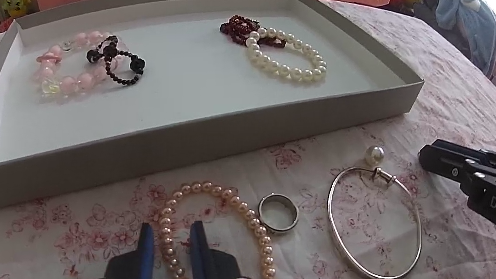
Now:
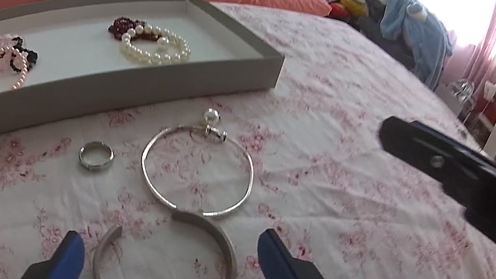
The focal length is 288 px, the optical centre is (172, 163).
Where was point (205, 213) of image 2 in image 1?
[392, 277]
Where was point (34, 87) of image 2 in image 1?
[195, 123]
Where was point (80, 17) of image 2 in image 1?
[178, 12]
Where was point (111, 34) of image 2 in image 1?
[227, 36]
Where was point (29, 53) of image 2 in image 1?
[132, 59]
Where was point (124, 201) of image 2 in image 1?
[319, 272]
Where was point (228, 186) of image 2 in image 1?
[404, 241]
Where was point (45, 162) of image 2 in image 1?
[212, 224]
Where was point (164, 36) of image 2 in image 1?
[290, 42]
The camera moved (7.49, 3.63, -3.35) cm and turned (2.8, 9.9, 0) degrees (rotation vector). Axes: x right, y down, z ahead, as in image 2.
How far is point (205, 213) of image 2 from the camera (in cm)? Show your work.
In image 1: (392, 277)
Lens distortion: too large to triangulate
Depth by eye ≈ 15.4 cm
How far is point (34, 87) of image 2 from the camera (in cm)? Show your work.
In image 1: (195, 123)
Lens distortion: too large to triangulate
Depth by eye ≈ 16.2 cm
